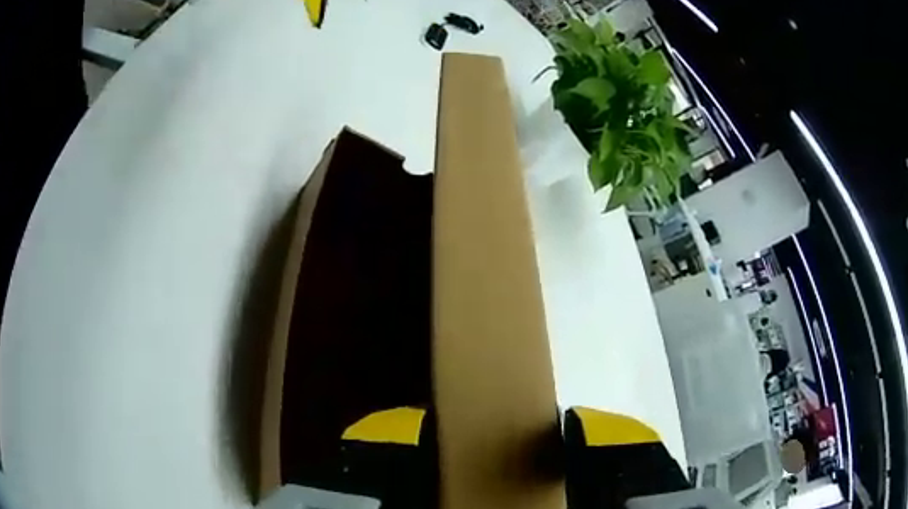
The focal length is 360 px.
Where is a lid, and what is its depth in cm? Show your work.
Position in the image: (486, 362)
Edges: (432, 344), (548, 333)
Span in the image = √((548 − 432)² + (344 − 333)²) = 117 px
Physical span ≈ 3.9 cm
Depth = focal length × physical span / span in the image = 360 × 3.9 / 117 = 12.0 cm
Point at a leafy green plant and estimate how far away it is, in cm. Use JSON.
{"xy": [622, 116], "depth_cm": 52.4}
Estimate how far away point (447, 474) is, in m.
0.088
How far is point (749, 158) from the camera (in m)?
3.988
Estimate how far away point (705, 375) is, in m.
0.814
